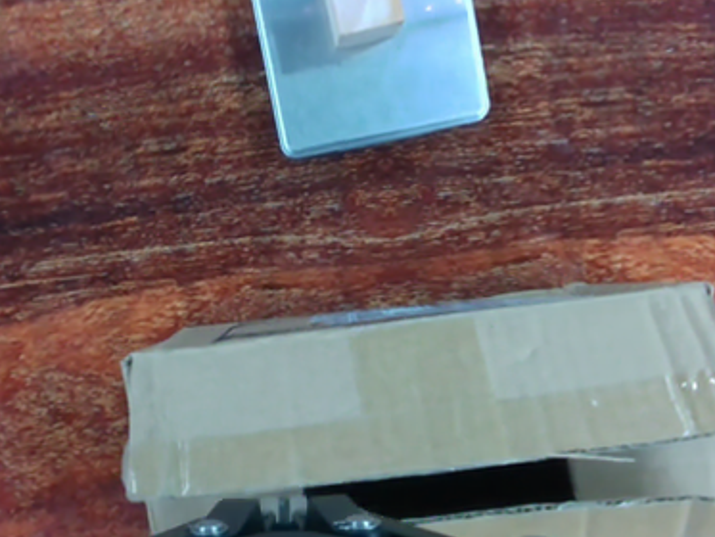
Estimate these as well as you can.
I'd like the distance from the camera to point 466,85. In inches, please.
17.2 in

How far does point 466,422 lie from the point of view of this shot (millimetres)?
290 mm

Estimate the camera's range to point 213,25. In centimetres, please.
44.1 cm

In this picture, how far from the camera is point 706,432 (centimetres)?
28.3 cm

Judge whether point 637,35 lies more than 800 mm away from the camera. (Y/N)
N

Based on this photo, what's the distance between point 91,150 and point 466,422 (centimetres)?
25.4 cm

